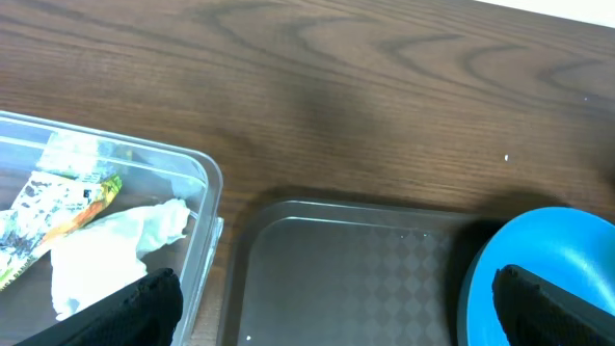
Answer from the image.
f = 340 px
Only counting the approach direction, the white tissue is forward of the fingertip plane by 10.3 centimeters.
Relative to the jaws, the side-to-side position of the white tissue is 16.1 centimeters left.
